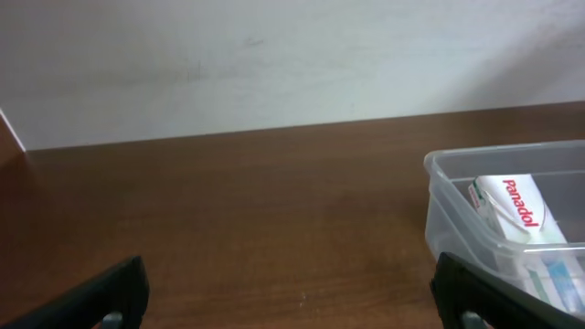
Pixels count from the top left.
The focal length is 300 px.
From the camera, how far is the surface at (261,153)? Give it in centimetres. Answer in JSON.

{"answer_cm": 53.4}

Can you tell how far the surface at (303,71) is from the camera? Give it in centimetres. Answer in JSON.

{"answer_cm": 57.6}

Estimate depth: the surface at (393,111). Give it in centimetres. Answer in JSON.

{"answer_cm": 62.4}

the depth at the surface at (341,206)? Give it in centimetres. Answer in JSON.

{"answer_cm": 38.7}

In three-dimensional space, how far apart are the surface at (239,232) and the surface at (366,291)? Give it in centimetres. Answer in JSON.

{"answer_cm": 16.0}

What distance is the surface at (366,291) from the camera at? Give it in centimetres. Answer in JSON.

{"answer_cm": 27.6}

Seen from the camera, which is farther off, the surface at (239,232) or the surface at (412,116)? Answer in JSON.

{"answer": "surface at (412,116)"}

